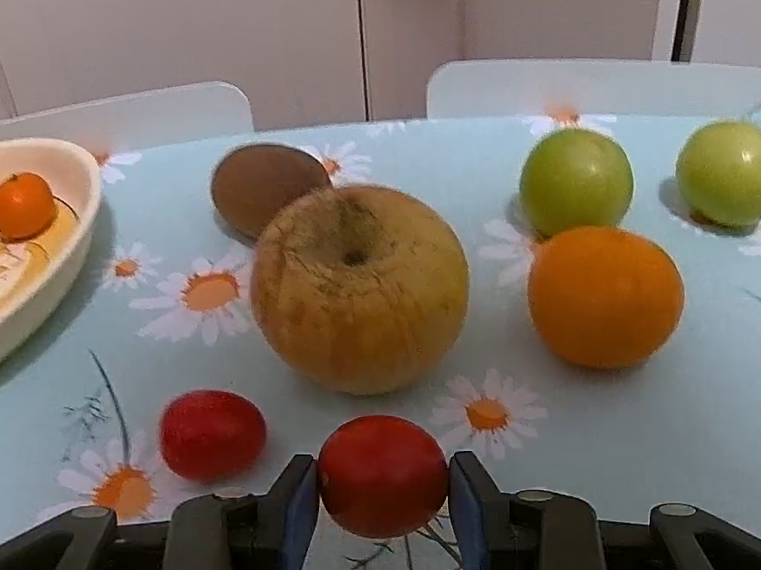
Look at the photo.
**Question:** If you crop this photo from the top edge downward, is the yellow-brown apple the last of the two to be cut away, compared with the small red fruit at pixel (212, 436)?
**Answer:** No

**Question:** If this photo were cropped to just its right half, would most of the small red fruit at pixel (212, 436) survive the crop?
**Answer:** No

**Question:** If this photo were printed on thin paper and viewed through the back against a light, would the yellow-brown apple appear to the left or right of the small red fruit at pixel (212, 436)?
**Answer:** Left

